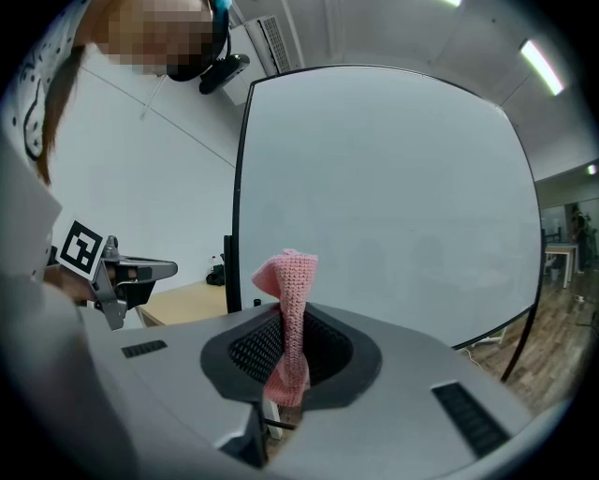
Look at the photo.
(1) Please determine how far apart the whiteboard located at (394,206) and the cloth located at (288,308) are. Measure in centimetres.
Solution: 28.7
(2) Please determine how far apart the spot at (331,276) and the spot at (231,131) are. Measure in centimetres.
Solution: 222.1
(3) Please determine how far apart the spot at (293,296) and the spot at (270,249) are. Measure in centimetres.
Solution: 22.8
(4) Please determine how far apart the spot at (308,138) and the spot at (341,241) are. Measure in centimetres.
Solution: 25.2
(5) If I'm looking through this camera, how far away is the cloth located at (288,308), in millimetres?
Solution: 87
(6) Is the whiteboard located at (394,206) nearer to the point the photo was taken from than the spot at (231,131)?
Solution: yes
